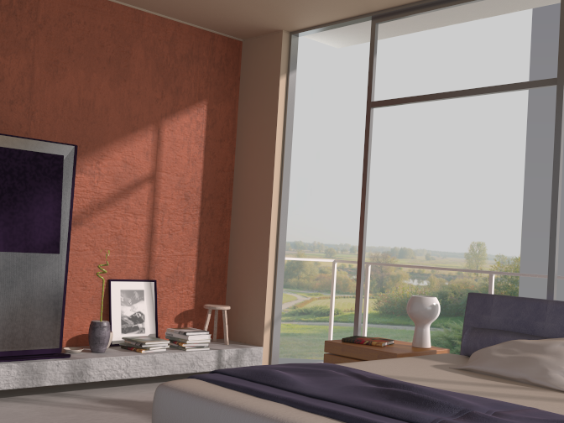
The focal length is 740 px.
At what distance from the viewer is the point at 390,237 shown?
2387 cm

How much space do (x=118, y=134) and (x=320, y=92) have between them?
18.1 meters

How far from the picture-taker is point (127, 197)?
253 inches

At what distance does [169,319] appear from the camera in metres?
6.71

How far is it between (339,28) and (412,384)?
4127mm

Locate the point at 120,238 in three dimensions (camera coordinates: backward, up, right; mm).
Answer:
(-6374, -232, -1368)

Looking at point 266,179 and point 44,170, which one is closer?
point 44,170

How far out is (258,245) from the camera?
6842mm

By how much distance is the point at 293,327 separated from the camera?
77.4 ft

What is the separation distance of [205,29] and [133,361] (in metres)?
3.10

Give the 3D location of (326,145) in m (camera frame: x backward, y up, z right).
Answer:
(-23.90, 2.12, 1.42)

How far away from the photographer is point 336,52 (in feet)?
78.9

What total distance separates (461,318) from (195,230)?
1851cm

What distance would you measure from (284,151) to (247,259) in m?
1.06

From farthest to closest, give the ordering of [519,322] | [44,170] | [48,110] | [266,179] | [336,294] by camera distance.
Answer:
[336,294], [266,179], [48,110], [44,170], [519,322]

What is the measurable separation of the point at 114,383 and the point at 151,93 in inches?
97.7

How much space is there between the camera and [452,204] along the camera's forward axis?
2402 centimetres

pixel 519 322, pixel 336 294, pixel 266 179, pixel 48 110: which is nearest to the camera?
pixel 519 322

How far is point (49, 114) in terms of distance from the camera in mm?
5944

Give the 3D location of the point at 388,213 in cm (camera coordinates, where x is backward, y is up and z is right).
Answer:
(-2390, -7, 343)

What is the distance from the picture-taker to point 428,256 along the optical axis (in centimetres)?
2390

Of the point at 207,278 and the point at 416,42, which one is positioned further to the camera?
the point at 416,42

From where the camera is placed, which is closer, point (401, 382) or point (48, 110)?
point (401, 382)
